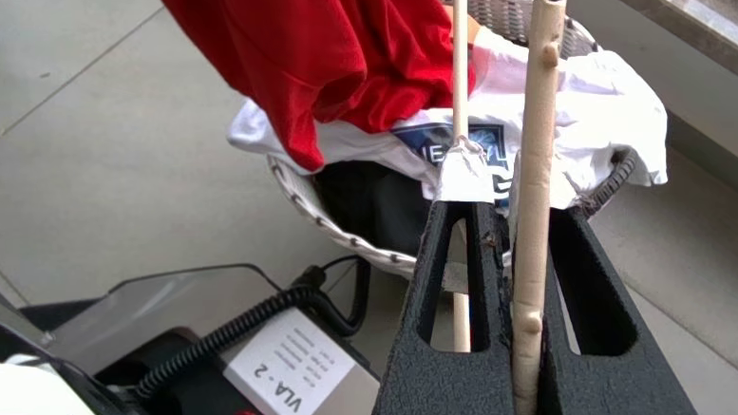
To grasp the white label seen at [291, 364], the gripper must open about 10.0 centimeters.
